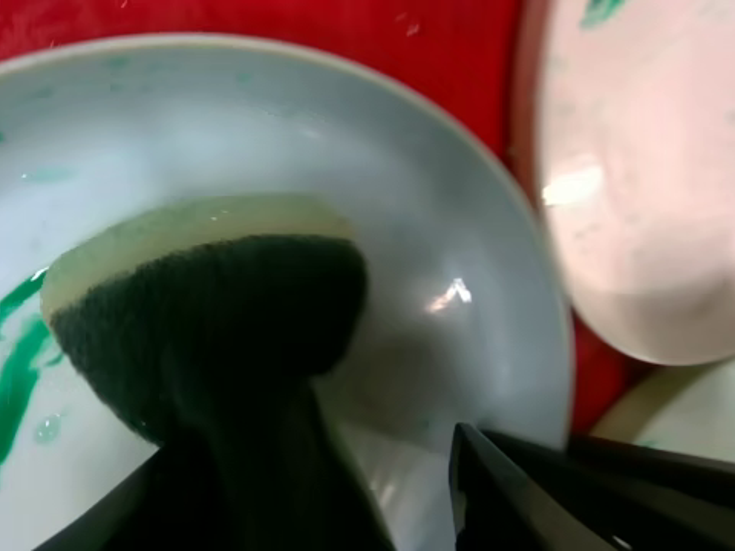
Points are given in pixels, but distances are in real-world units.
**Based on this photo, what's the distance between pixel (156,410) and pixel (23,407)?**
~3.7 centimeters

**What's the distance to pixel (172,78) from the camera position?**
~8.4 centimeters

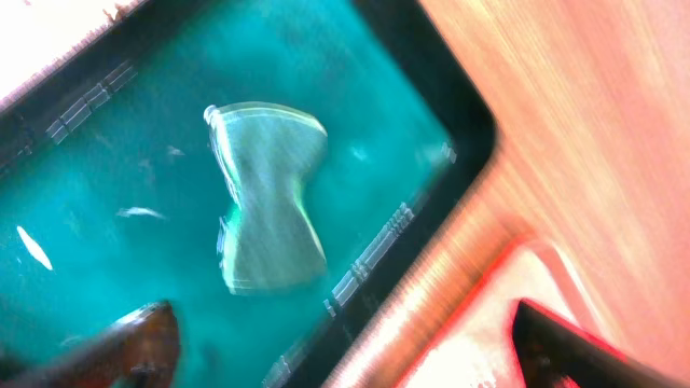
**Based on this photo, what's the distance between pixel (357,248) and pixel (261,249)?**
~7.0 centimeters

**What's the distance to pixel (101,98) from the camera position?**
~16.4 centimeters

